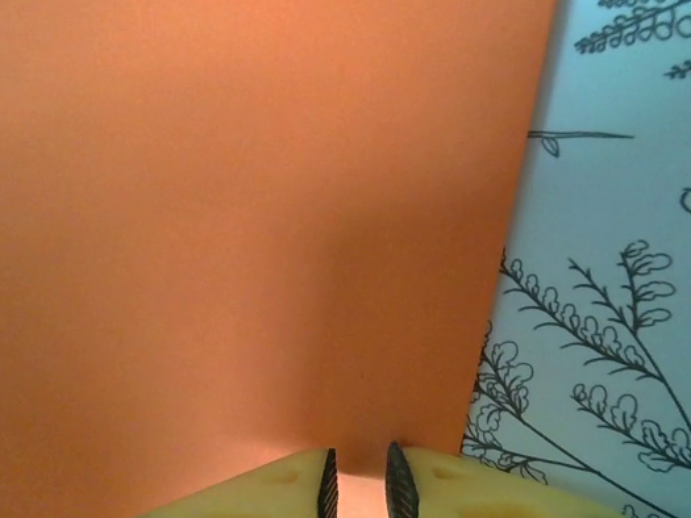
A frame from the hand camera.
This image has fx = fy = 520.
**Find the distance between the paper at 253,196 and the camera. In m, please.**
Approx. 0.087 m

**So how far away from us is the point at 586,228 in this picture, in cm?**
Approx. 6.4 cm

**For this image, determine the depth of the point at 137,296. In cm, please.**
Approx. 10.2 cm

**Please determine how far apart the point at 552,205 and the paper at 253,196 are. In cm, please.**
Approx. 4.8 cm

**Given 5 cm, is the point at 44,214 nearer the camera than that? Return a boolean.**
False

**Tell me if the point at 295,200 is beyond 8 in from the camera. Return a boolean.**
False

